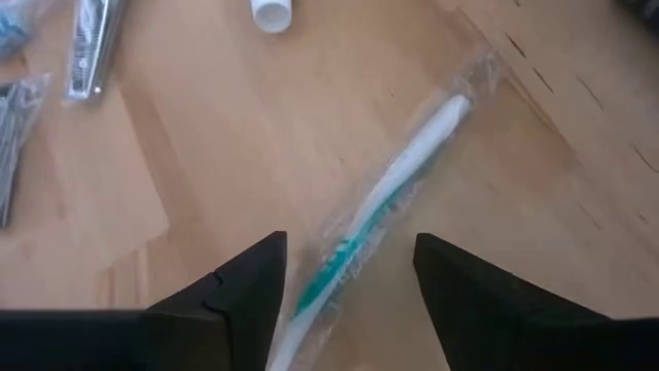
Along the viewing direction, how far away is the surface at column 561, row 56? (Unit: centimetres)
11.2cm.
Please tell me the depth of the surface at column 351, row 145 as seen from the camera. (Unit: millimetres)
124mm.
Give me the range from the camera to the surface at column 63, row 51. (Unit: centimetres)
17.5cm.
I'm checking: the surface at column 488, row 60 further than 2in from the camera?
Yes.
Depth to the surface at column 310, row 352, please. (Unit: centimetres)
11.2cm.
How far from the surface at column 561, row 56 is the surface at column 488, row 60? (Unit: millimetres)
23mm.
